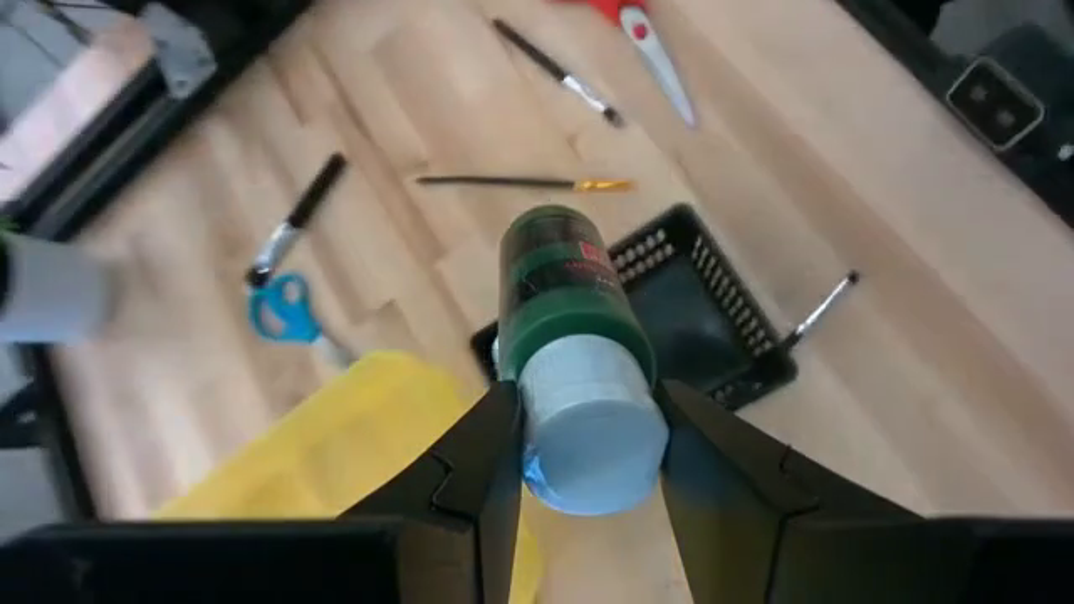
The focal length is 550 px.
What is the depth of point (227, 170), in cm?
49.5
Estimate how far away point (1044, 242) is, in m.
0.29
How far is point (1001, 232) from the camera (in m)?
0.30
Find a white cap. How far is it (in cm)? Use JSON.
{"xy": [594, 420], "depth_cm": 8.7}
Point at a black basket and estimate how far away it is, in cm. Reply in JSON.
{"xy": [714, 338], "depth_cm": 33.8}
